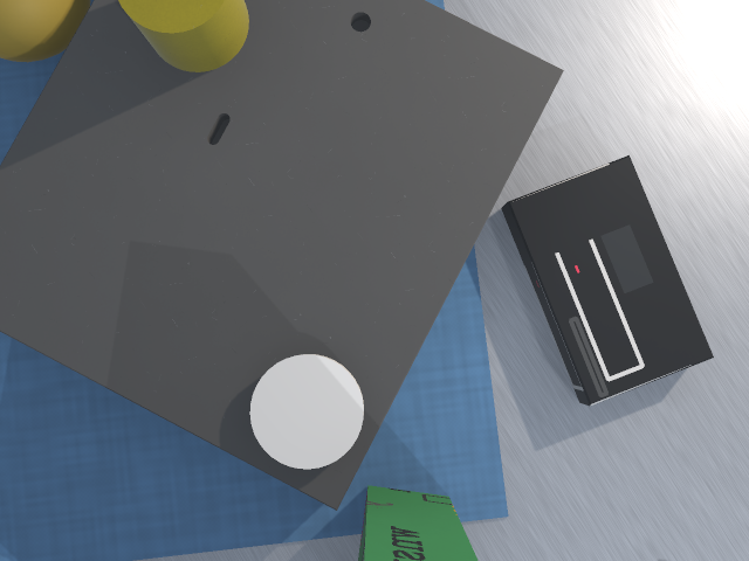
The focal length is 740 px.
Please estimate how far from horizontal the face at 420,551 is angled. 90°
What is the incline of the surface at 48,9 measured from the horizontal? 63°
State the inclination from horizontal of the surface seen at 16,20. 52°
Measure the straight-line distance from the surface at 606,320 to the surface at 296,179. 5 in
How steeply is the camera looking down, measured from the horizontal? 86°
